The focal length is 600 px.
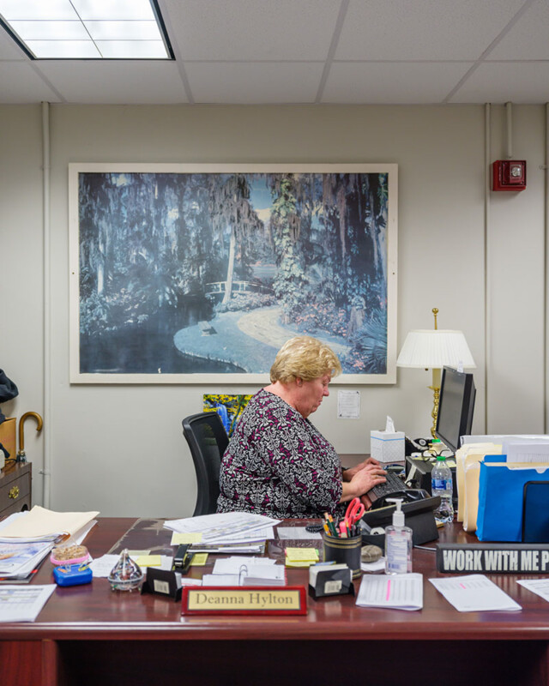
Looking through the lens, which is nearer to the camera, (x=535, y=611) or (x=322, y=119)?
(x=535, y=611)

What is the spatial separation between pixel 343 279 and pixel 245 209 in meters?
0.67

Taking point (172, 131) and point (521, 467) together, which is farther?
point (172, 131)

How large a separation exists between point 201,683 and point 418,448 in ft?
5.80

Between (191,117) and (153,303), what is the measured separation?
1063 mm

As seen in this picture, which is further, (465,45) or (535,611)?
(465,45)

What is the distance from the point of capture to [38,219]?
3348 mm

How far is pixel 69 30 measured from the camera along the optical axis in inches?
99.9

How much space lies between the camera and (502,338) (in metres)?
3.40

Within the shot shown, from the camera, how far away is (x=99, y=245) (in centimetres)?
333

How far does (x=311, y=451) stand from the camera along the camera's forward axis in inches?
80.1

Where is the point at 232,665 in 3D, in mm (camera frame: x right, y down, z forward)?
(-101, 768, 1427)

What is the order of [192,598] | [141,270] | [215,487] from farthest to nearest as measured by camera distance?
[141,270] → [215,487] → [192,598]

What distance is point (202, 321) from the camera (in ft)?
11.0

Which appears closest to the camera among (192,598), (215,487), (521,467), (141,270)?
(192,598)

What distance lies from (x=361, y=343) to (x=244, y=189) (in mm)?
1080

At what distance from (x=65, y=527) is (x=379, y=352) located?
2.06 m

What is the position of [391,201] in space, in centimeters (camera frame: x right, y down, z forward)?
(65, -79, 334)

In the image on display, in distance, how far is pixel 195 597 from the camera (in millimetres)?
1270

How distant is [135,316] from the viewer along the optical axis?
11.0ft

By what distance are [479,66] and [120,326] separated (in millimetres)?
2263

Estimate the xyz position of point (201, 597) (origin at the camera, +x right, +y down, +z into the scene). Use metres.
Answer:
(-0.16, 0.54, 1.27)

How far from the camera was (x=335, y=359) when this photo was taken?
2354 millimetres
